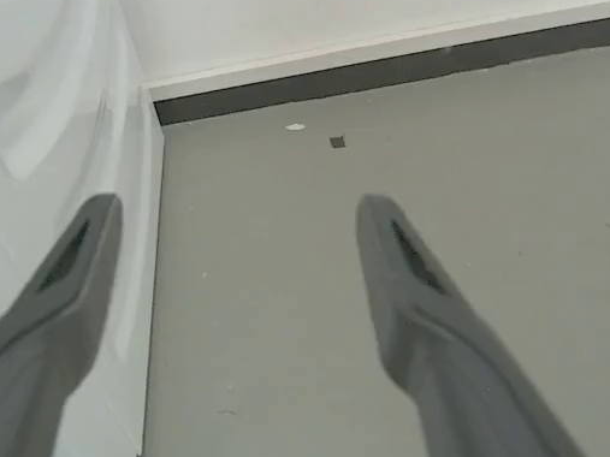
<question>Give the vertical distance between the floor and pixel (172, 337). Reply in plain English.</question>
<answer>Pixel (172, 337) is 0.0 centimeters above the floor.</answer>
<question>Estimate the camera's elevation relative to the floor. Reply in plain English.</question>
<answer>The camera is 47.6 centimeters above the floor.</answer>
